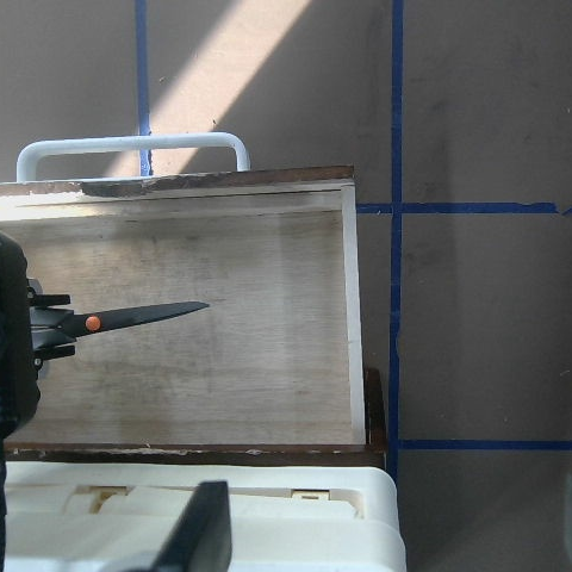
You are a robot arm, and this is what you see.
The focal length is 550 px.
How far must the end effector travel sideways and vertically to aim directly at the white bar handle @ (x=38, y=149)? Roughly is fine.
Left: 237 mm / up: 131 mm.
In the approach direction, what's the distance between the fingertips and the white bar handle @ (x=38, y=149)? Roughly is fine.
243 mm.
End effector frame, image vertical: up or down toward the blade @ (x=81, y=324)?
Up.
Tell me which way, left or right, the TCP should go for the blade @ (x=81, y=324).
Left.
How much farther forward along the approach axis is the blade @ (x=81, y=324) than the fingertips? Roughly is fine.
212 mm.
